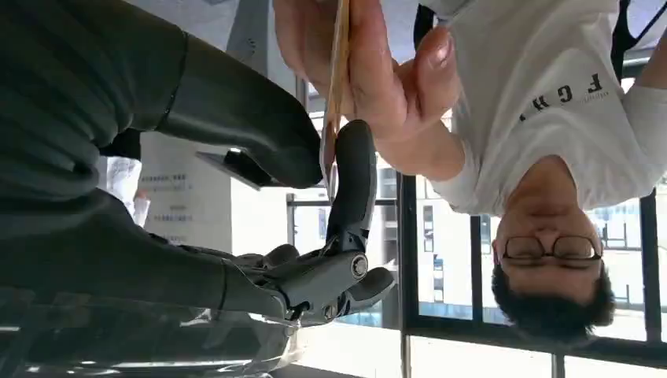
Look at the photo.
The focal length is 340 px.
### Not the pixel distance, the real one: how far is the surface at <565, 124> from the surface at <533, 105>? Round it.
About 7 cm, straight-line.

### Please report the distance between the lens and the surface at <539, 75>. Round it.
I'd say 67 cm.

### How far away does the surface at <533, 105> sit from the point where this was shot? Round it.
Close to 69 cm.

### What's the depth to the surface at <548, 138>? Round it.
The surface at <548, 138> sits about 68 cm away.

### What's the depth of the surface at <546, 48> in this frame? Round it.
About 67 cm.

### The surface at <539, 75> and the surface at <559, 74>: distance? Round it.
I'd say 4 cm.

